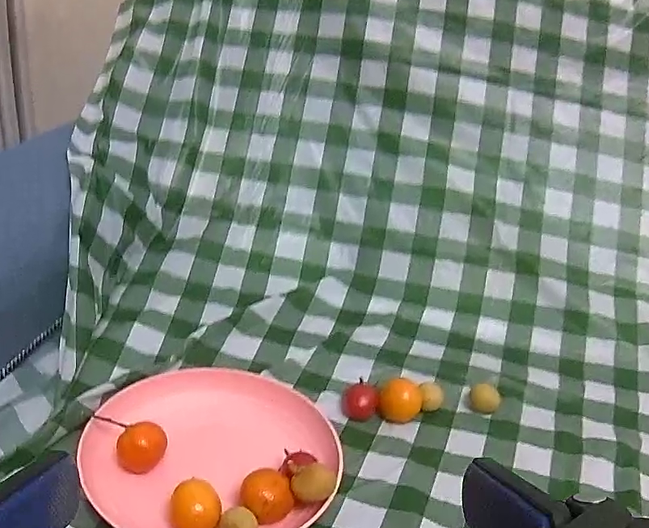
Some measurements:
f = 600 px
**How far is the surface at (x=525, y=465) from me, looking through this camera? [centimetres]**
47.1

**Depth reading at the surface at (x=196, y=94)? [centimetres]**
72.8

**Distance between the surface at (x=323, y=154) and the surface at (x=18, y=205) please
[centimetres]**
36.5

